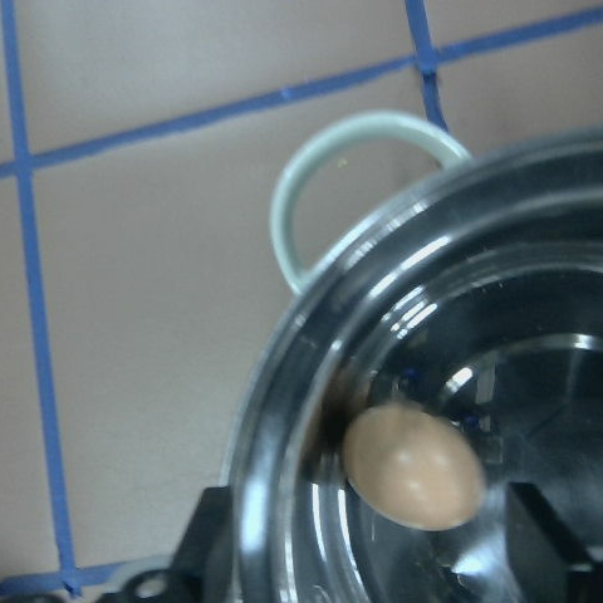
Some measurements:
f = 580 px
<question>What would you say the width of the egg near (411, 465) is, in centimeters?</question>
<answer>4.4 cm.</answer>
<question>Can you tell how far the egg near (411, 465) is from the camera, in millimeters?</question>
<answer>225 mm.</answer>
